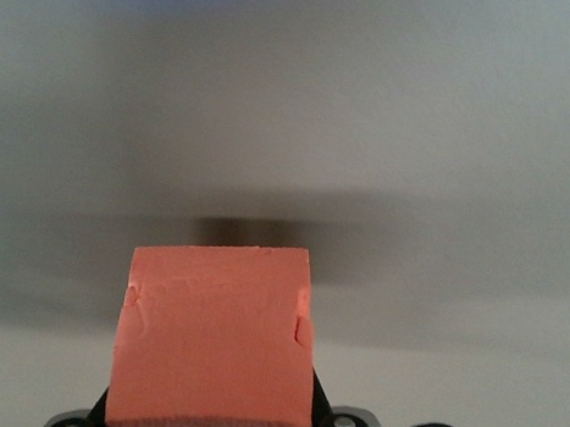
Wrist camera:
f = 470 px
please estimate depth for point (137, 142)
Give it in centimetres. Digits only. 15.1
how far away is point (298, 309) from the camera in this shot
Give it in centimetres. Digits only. 12.9
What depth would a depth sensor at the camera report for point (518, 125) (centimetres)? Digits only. 14.4
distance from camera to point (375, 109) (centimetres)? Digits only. 14.2
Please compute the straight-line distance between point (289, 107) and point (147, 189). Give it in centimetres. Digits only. 5.9
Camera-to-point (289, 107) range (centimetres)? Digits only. 14.3
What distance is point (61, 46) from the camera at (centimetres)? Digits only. 13.3
